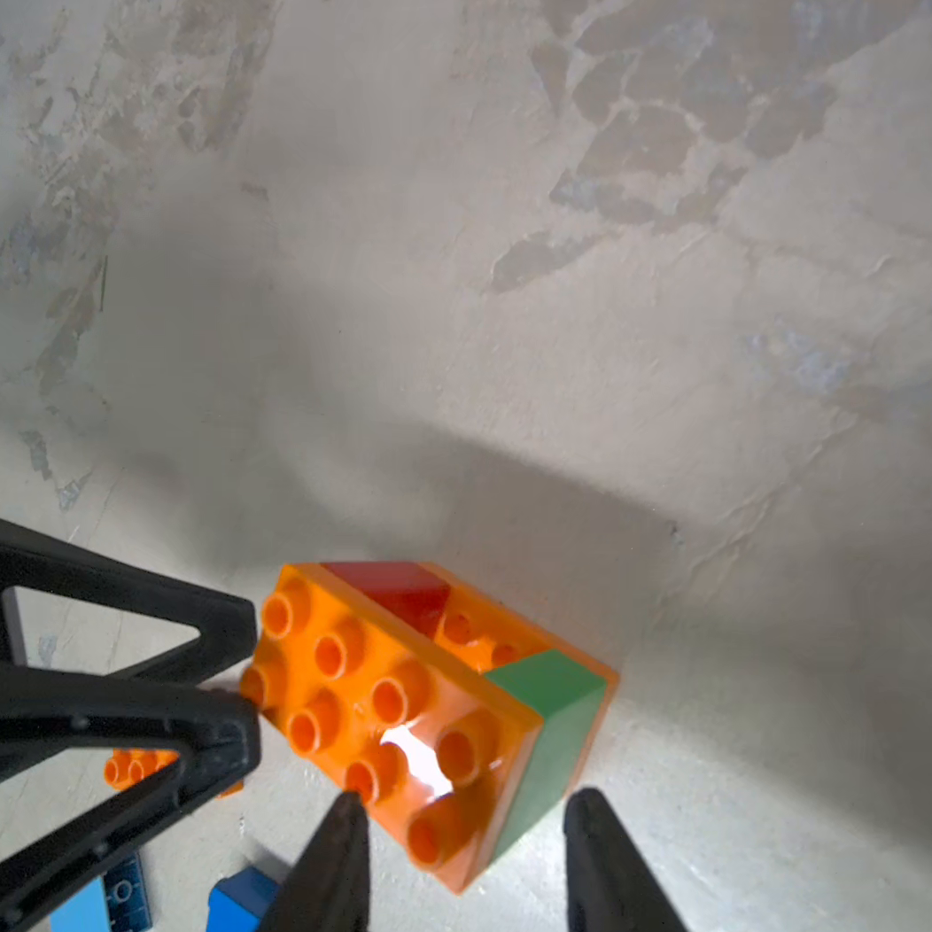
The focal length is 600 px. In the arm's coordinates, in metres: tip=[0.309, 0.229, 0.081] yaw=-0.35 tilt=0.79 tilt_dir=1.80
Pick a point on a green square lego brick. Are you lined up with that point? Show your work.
Green square lego brick: at (574, 702)
Where the gripper would land if lowered vertically: (525, 798)
Gap right in the picture ~ 0.003 m
Gap up in the picture ~ 0.014 m
Picture right, in the arm's axes = (cos(yaw), sin(yaw)) = (cos(-0.35), sin(-0.35)) = (0.939, -0.343)
Picture up, in the arm's axes = (-sin(yaw), cos(yaw)) = (0.343, 0.939)
Move = gap right * picture right + gap up * picture up = 0.003 * (0.939, -0.343) + 0.014 * (0.343, 0.939) = (0.008, 0.012) m
New position = tip + move = (0.309, 0.229) + (0.008, 0.012) = (0.317, 0.241) m
Length of the move = sqrt(0.008**2 + 0.012**2) = 0.014 m
Lined up (within 0.02 m)? 0.014 < 0.02, so yes
